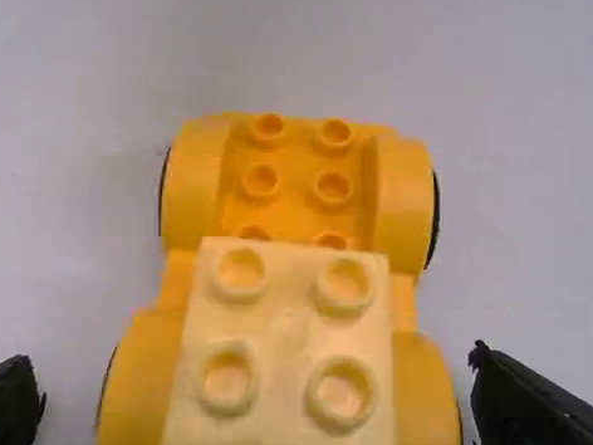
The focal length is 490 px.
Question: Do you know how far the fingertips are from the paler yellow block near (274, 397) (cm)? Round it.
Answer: 3

